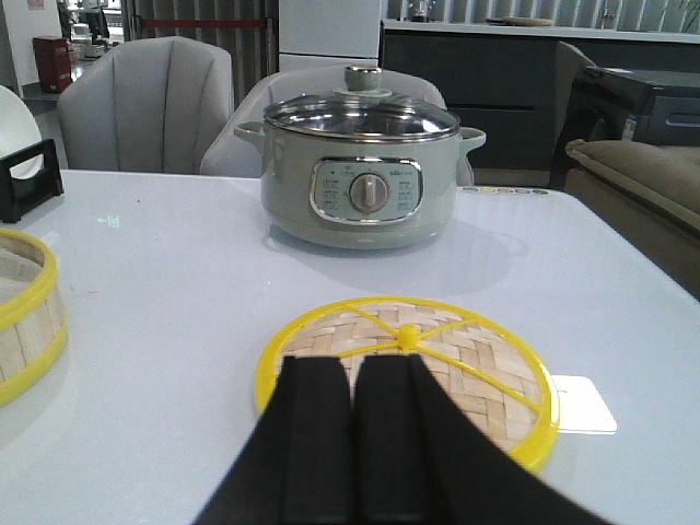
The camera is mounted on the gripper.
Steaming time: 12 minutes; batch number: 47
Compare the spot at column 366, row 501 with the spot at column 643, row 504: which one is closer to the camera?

the spot at column 366, row 501

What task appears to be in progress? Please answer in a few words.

Handling a round woven lid

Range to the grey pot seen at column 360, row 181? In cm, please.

around 55.9 cm

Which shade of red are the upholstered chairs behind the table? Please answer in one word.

Grey

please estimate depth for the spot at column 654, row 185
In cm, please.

around 130.4 cm

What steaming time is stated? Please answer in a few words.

12 minutes

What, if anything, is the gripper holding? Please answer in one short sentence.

The gripper does not appear to be holding anything.

